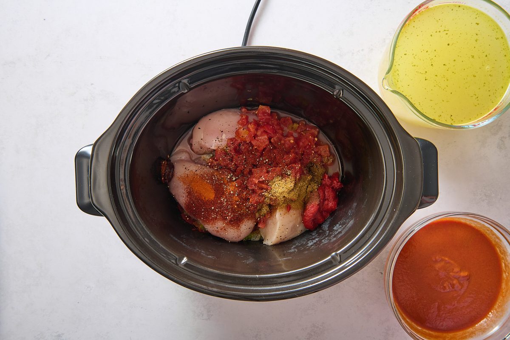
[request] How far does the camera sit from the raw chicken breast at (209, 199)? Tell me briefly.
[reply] About 21.8in from the camera.
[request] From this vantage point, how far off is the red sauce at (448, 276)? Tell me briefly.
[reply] Looks like 22.9in.
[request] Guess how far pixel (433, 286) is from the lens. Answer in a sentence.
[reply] I'd estimate 23.0in.
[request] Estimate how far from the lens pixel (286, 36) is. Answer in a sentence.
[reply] It's roughly 24.6in from the lens.
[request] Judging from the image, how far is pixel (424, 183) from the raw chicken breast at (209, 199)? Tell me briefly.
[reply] About 9.9in.
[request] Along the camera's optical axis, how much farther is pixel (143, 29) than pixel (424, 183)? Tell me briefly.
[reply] Estimated 6.1in.
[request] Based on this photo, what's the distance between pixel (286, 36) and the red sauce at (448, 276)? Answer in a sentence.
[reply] My estimate is 15.5in.
